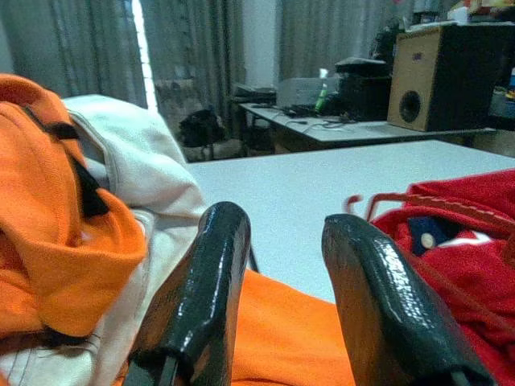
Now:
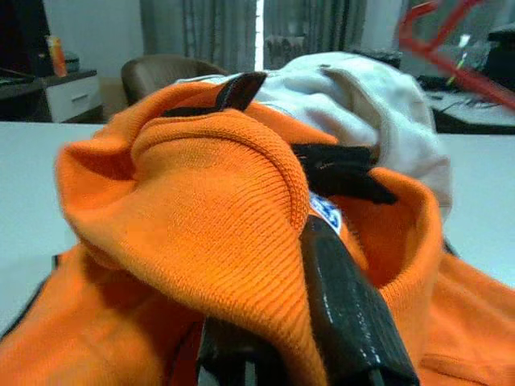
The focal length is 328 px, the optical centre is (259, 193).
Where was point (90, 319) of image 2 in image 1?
out of view
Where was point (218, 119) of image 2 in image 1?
out of view
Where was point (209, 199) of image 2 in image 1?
out of view
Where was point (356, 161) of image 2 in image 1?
moved
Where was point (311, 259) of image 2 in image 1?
on the gripper
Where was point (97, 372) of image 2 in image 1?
out of view
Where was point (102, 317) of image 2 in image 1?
out of view
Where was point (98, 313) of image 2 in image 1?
out of view
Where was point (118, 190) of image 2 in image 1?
out of view
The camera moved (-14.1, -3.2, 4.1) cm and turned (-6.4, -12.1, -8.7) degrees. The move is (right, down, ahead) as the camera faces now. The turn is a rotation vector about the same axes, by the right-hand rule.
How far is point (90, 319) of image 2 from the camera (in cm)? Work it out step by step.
Same point in image 1: out of view, so can't triangulate
Depth by eye ≈ 12.5 cm
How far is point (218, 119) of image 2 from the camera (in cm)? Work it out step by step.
Same point in image 1: out of view, so can't triangulate
Depth by eye ≈ 8.7 cm
